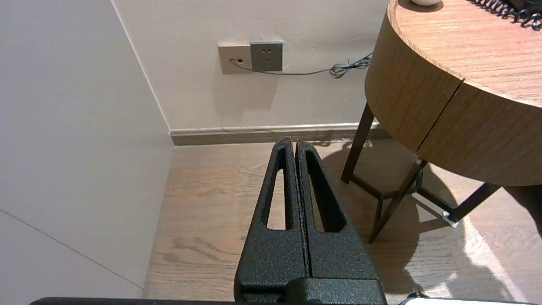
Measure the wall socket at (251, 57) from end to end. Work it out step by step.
Real span ≈ 17.4 cm
Edges: (220, 60), (282, 55)
Span in pixels = √((282 - 220)² + (60 - 55)²) = 62 px
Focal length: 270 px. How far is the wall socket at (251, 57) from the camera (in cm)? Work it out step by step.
Distance = focal length × real span / span in pixels = 270 × 17.4 / 62 = 75.8 cm
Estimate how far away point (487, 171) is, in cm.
41.1
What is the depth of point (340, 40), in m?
0.736
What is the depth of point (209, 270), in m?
0.761
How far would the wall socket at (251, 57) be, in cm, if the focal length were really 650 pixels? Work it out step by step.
Distance = focal length × real span / span in pixels = 650 × 17.4 / 62 = 182.4 cm
